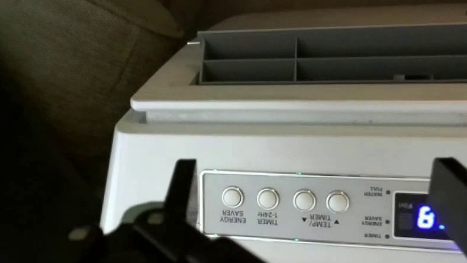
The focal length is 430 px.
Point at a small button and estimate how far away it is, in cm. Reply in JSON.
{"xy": [233, 193], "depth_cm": 31.4}
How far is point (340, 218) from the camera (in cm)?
29.9
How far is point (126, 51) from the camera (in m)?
0.467
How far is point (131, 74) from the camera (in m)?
0.478
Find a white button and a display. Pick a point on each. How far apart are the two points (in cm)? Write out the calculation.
White button: pixel (338, 201), depth: about 29.9 cm
Display: pixel (417, 223), depth: about 28.9 cm
Offset in the image plane: about 5.2 cm
Depth offset = 29.9 - 28.9 = 1.0 cm
Total distance = sqrt(offset in the image plane^2 + depth offset^2) = sqrt(5.2^2 + 1.0^2) = 5.3 cm
